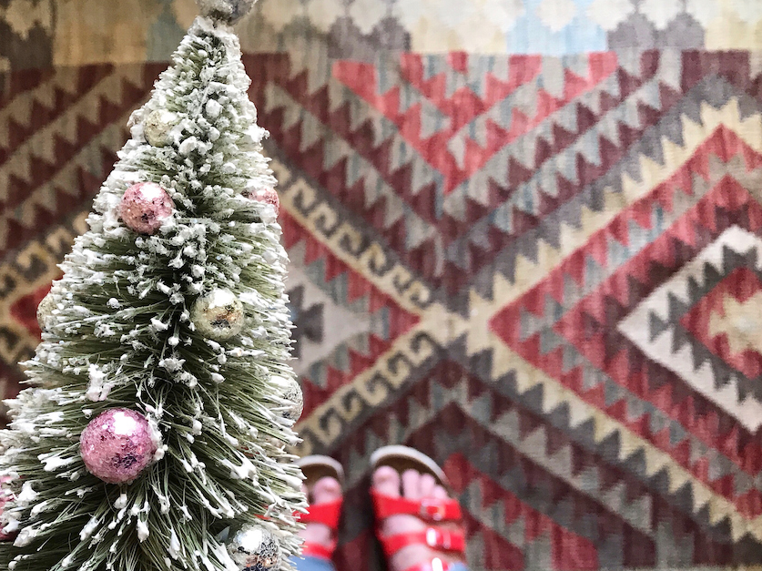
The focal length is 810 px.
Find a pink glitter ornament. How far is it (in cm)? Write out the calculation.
Location: (117, 445)
Edges: (86, 463), (151, 425)
Span in pixels = √((151 − 86)² + (463 − 425)²) = 75 px
Actual span ≈ 1.6 cm
Depth = focal length × actual span ÷ span in pixels = 810 × 1.6 ÷ 75 = 17.3 cm
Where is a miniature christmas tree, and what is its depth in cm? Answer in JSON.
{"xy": [162, 383], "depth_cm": 18.8}
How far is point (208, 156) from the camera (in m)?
0.187
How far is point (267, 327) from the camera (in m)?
0.188
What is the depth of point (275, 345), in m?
0.192
